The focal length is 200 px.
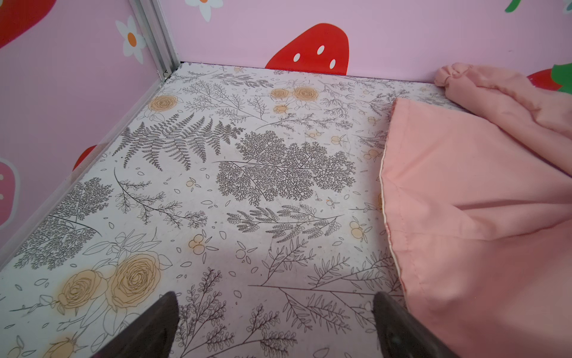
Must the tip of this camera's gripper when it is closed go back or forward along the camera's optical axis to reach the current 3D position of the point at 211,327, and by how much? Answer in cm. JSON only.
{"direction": "forward", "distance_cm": 5.0}

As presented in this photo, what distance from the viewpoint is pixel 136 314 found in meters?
0.149

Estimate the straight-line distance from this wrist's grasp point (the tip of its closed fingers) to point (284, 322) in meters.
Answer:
0.066

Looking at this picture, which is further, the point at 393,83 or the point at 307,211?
the point at 393,83

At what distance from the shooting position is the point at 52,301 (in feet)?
0.506

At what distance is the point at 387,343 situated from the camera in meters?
0.086

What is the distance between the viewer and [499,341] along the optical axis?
0.393 feet

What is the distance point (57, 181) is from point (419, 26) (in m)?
0.554

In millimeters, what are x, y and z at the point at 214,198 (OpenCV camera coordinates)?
(-65, 10, 206)

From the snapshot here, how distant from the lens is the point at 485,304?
0.131 m

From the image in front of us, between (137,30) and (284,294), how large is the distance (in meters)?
0.459

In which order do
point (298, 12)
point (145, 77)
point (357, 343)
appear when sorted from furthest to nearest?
1. point (145, 77)
2. point (298, 12)
3. point (357, 343)

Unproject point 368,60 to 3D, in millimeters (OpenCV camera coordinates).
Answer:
(166, -217, 363)

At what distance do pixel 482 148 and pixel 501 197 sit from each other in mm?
67

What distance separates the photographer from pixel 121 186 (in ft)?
0.708

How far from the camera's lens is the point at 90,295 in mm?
156

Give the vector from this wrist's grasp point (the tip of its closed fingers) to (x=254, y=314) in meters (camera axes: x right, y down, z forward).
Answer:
(-0.016, 0.037, 0.054)

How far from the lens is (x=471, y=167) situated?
22.0 centimetres

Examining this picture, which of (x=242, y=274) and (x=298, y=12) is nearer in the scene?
(x=242, y=274)

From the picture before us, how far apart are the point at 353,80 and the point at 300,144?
18.0 centimetres

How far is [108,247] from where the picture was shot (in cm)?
17.8

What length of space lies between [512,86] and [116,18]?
0.573m

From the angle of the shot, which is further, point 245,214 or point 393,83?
point 393,83

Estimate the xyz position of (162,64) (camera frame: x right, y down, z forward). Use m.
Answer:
(-0.226, -0.227, 0.391)

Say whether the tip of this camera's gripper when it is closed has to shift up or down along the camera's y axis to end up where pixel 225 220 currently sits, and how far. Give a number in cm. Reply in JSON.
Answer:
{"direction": "up", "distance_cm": 2.2}

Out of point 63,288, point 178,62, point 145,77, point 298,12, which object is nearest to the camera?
point 63,288

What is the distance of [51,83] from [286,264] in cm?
33.5
